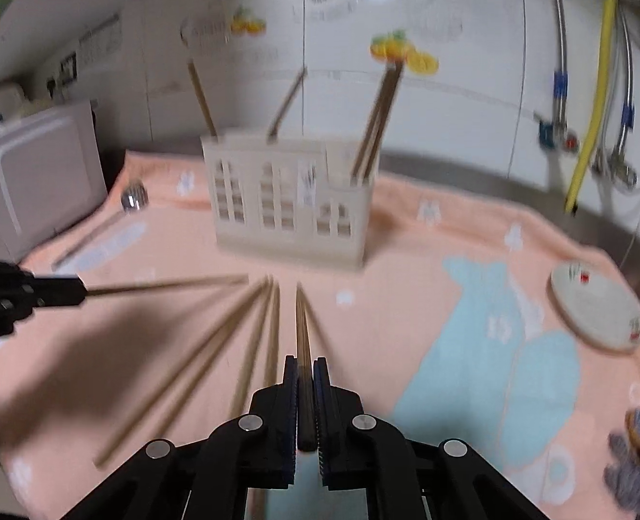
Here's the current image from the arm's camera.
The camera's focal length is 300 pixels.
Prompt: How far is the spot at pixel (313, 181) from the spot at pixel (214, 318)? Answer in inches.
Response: 6

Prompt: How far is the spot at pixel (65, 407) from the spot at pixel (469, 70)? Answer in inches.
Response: 24

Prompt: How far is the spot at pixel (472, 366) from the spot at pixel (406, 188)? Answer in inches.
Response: 11

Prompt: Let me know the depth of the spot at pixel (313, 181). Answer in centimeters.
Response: 29

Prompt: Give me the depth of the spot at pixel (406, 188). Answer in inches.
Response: 16

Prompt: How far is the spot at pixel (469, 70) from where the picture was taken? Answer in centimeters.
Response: 32

